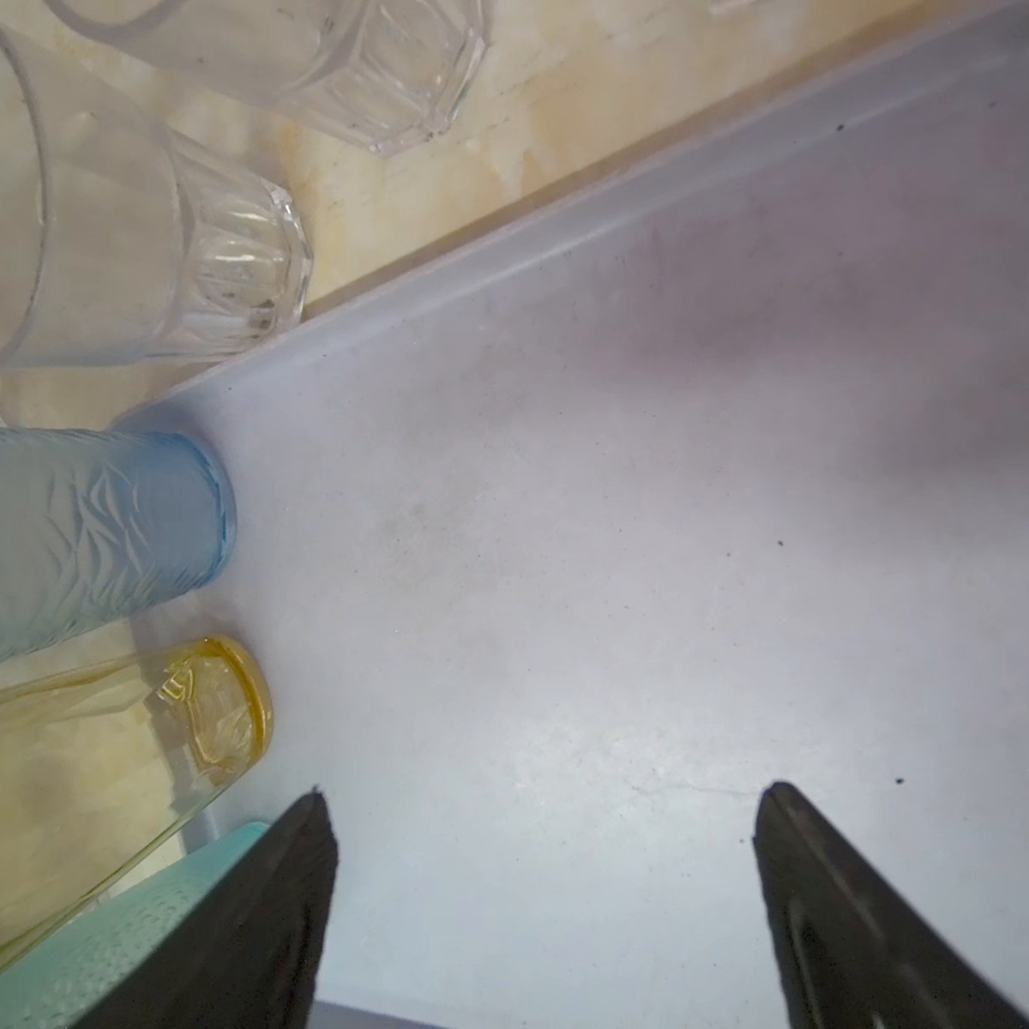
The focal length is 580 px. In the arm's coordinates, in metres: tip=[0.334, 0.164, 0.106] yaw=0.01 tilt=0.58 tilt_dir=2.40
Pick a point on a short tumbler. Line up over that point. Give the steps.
Short tumbler: at (83, 241)
Spot straight below the gripper: (665, 643)
Offset right in the image ~ -0.127 m
Offset up in the image ~ 0.104 m
Image right, in the arm's axes = (cos(yaw), sin(yaw)) = (cos(0.01), sin(0.01)) = (1.000, 0.010)
Image up, in the arm's axes = (-sin(yaw), cos(yaw)) = (-0.010, 1.000)
Move = offset right * image right + offset up * image up = -0.127 * (1.000, 0.010) + 0.104 * (-0.010, 1.000) = (-0.128, 0.103) m
New position = tip + move = (0.334, 0.164) + (-0.128, 0.103) = (0.206, 0.267) m
Distance to move = sqrt((-0.128)**2 + 0.103**2) = 0.164 m
Lined up already (within 0.02 m)? 0.164 >= 0.02, so no
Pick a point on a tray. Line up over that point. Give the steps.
Tray: at (809, 469)
Spot straight below the gripper: (665, 643)
Offset right in the image ~ 0.038 m
Offset up in the image ~ 0.051 m
Image right, in the arm's axes = (cos(yaw), sin(yaw)) = (cos(0.01), sin(0.01)) = (1.000, 0.010)
Image up, in the arm's axes = (-sin(yaw), cos(yaw)) = (-0.010, 1.000)
Move = offset right * image right + offset up * image up = 0.038 * (1.000, 0.010) + 0.051 * (-0.010, 1.000) = (0.037, 0.051) m
New position = tip + move = (0.334, 0.164) + (0.037, 0.051) = (0.371, 0.215) m
Distance to move = sqrt(0.037**2 + 0.051**2) = 0.063 m
Lined up already (within 0.02 m)? 0.063 >= 0.02, so no
